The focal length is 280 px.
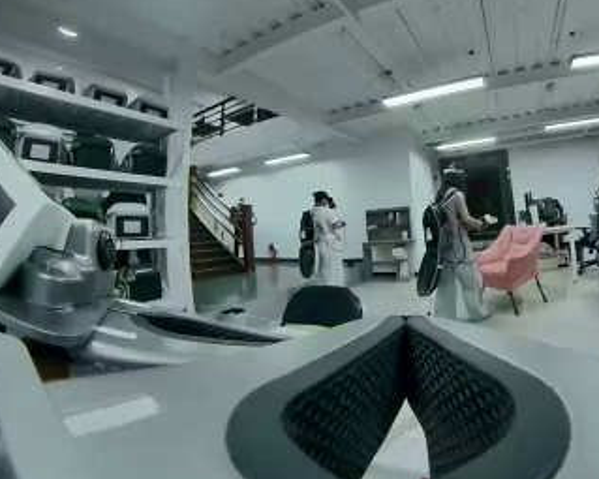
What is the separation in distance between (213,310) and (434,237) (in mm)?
2307

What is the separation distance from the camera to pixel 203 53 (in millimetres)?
2592

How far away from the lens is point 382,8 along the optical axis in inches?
63.12

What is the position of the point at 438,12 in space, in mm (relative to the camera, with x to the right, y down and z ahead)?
(1075, -1984, 1761)

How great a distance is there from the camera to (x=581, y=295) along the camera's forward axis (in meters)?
2.055

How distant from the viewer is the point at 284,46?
223.0 cm

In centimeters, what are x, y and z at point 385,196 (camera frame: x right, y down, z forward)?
(138.3, -68.6, 448.5)

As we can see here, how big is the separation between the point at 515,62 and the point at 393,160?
2.432 meters

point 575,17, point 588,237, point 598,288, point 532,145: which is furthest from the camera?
point 532,145

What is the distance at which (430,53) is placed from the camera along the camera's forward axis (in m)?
2.386

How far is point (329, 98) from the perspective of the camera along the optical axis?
3719mm

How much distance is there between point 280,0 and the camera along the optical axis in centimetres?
188.6

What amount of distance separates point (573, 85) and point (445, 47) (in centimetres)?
239.8

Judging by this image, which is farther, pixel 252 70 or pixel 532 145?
pixel 532 145

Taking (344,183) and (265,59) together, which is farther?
(344,183)

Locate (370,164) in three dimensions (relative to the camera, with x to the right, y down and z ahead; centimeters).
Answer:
(114.9, -124.2, 455.3)

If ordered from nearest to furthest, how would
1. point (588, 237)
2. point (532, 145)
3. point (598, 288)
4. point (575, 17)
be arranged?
1. point (575, 17)
2. point (598, 288)
3. point (588, 237)
4. point (532, 145)

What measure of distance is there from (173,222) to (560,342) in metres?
3.178

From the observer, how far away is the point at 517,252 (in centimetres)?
236.8

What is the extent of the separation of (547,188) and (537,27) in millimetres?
3122

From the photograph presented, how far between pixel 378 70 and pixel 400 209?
2272mm

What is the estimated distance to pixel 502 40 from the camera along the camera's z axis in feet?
6.298

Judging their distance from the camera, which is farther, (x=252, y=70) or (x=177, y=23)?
(x=252, y=70)
